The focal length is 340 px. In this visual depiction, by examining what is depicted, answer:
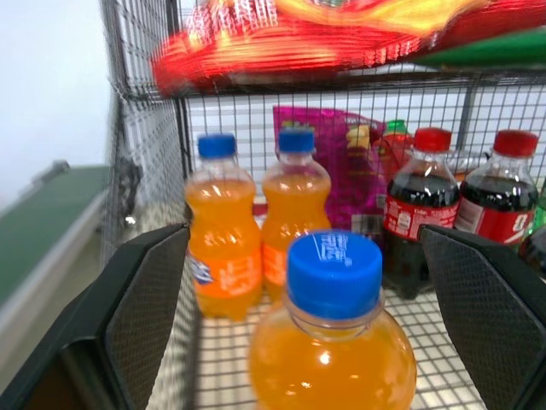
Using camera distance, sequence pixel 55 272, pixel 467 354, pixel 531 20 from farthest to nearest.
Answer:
1. pixel 55 272
2. pixel 531 20
3. pixel 467 354

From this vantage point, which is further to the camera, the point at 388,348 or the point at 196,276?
the point at 196,276

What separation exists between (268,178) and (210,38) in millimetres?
168

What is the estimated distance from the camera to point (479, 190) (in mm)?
288

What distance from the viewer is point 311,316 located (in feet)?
0.357

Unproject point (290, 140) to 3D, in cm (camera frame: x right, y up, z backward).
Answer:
(1.4, 5.2, -27.0)

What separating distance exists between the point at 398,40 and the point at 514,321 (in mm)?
91

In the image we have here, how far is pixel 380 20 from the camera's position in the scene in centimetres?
12.8

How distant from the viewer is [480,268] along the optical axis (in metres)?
0.073

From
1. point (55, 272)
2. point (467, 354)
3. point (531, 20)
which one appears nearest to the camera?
point (467, 354)

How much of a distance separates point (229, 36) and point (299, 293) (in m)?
0.089

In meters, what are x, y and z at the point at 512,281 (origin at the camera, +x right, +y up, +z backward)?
(0.047, -0.015, -0.066)

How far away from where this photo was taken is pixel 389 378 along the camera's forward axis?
11.1cm

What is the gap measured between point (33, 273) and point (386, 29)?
0.289 meters

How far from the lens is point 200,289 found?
0.964 ft

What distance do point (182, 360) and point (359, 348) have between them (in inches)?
7.68

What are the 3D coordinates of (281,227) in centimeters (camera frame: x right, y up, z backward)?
(0.7, -1.8, -28.2)

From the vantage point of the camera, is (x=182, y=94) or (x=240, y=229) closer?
(x=182, y=94)

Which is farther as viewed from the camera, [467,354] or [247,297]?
[247,297]

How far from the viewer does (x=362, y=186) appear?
364 mm

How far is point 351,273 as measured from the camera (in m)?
0.100

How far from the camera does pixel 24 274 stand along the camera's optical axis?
0.840 ft

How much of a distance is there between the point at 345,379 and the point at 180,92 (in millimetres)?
110
